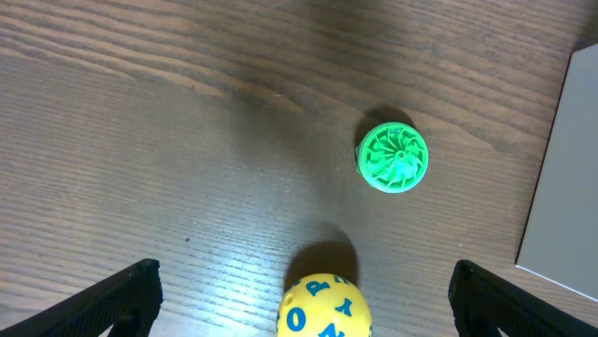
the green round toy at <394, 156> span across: 51 millimetres
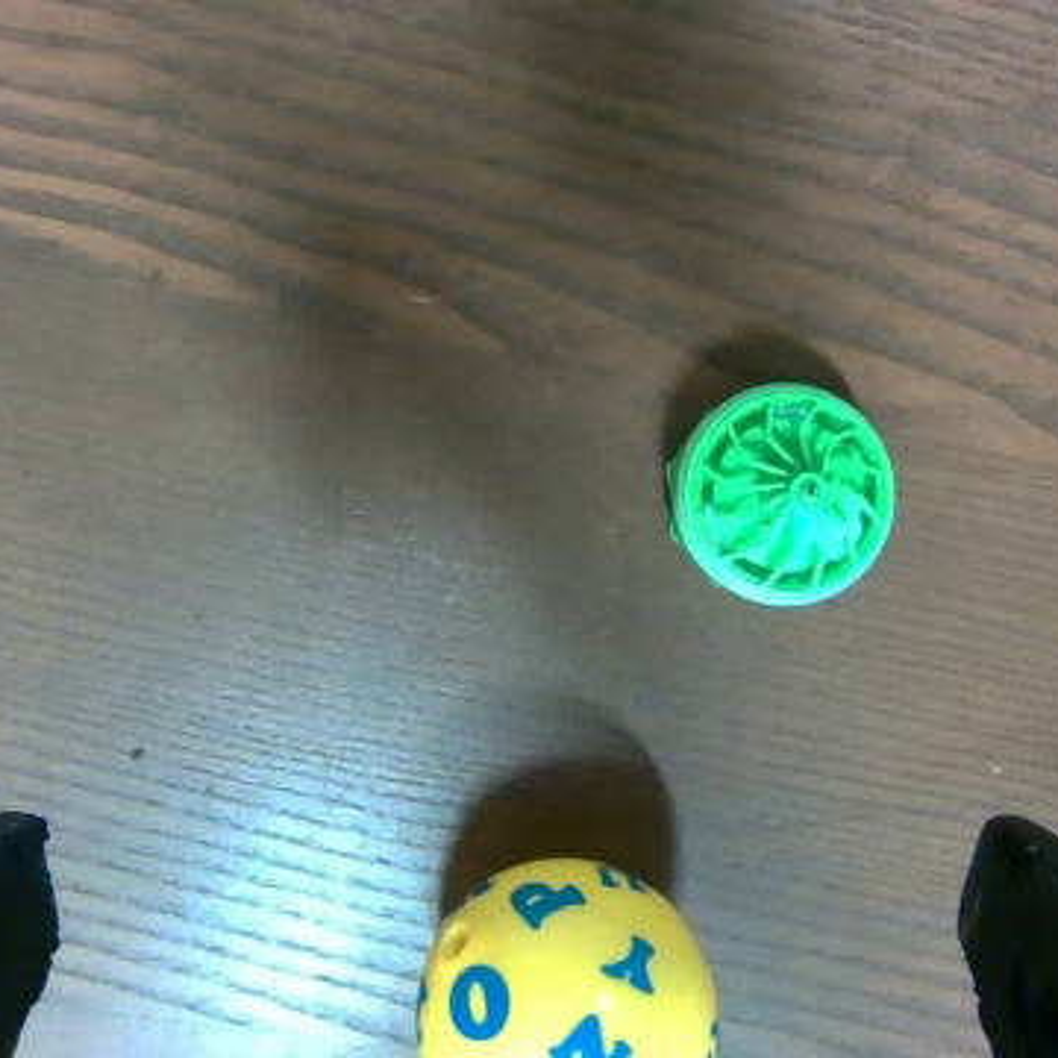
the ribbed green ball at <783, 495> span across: 52 millimetres
